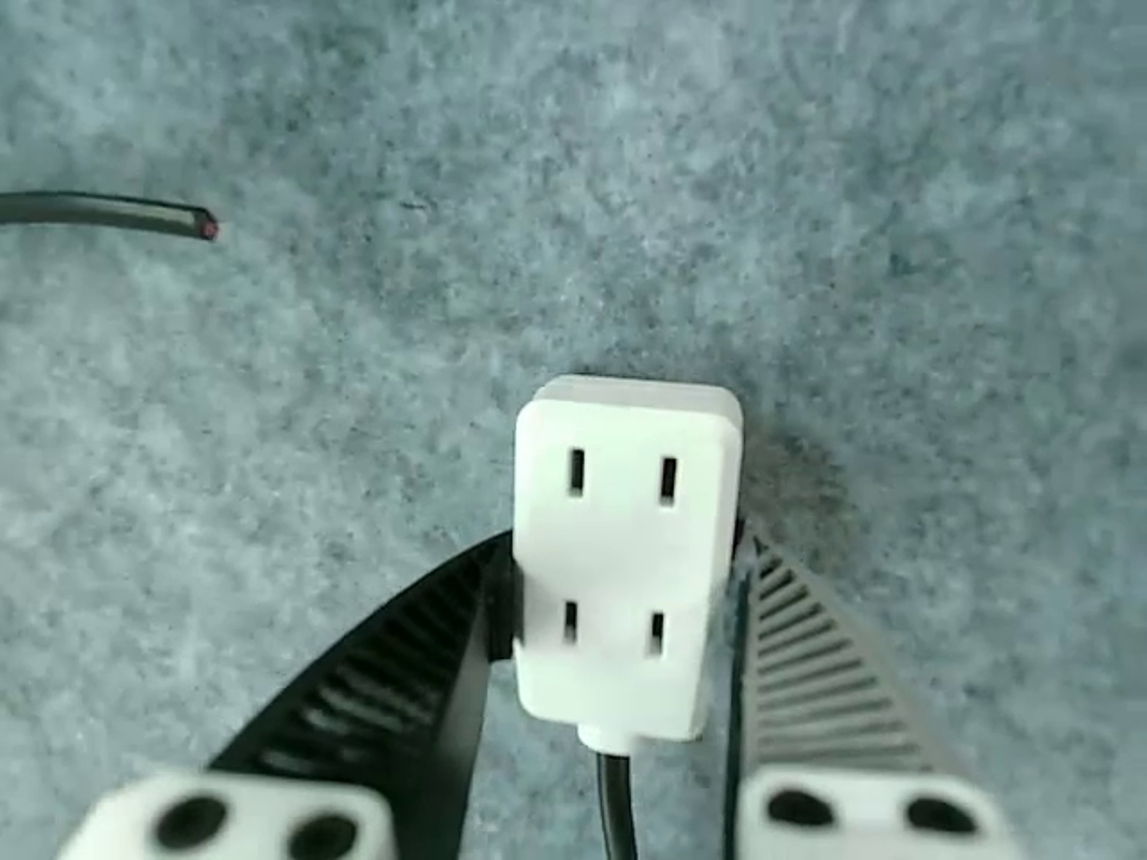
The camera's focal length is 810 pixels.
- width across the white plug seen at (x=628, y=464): 2.9 cm
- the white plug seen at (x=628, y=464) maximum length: 5.7 cm
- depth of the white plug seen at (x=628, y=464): 10.7 cm
